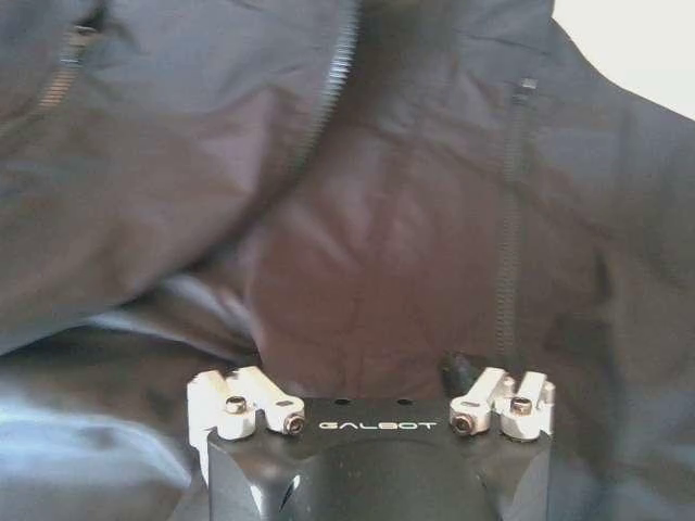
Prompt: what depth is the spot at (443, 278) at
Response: 9.6 in.

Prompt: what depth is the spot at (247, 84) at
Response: 10.6 in.

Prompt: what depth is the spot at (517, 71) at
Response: 12.5 in.

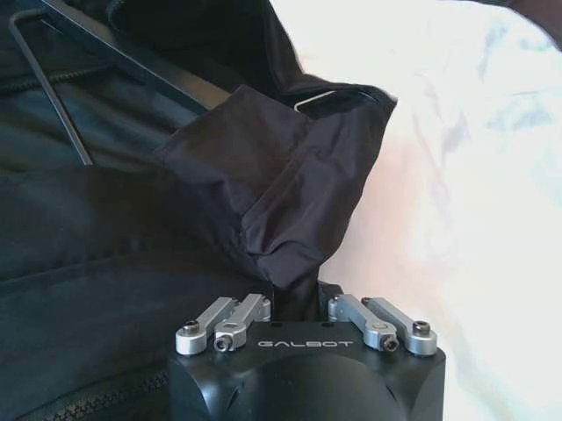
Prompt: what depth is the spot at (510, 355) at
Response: 10.4 in.

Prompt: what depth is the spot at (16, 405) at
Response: 5.7 in.

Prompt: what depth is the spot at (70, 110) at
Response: 9.7 in.

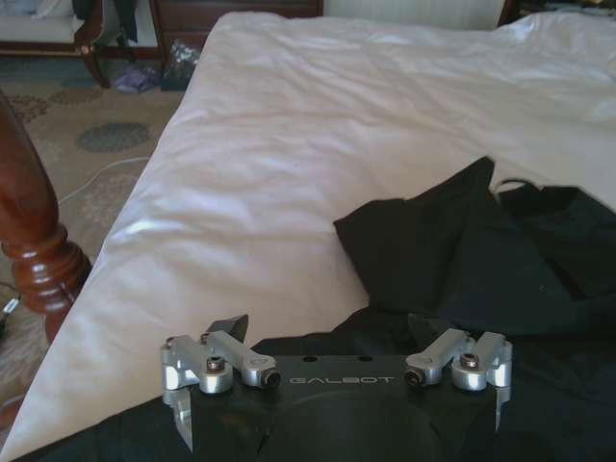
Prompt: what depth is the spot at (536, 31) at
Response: 53.9 in.

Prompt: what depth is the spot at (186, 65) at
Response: 102.7 in.

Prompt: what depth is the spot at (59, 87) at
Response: 98.5 in.

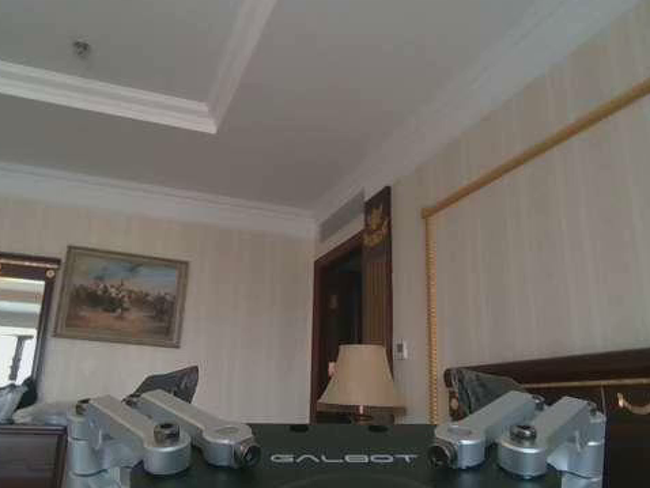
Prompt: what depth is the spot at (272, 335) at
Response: 153.2 in.

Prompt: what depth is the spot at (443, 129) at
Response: 106.1 in.

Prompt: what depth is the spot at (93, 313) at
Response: 135.9 in.

